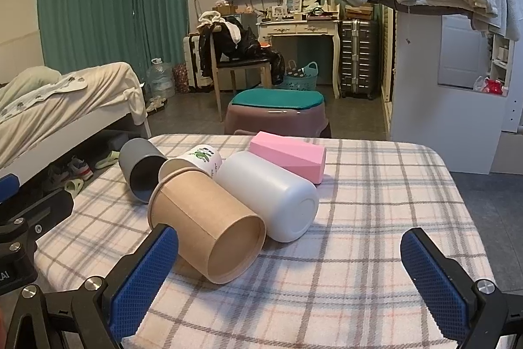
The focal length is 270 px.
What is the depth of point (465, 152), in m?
1.159
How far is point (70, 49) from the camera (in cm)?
213.5
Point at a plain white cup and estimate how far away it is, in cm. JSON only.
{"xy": [279, 196], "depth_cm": 24.4}
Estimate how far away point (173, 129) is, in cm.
192.3
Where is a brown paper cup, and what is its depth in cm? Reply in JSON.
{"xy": [221, 235], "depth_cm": 19.3}
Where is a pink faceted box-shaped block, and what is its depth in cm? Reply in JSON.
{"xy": [303, 159], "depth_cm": 33.9}
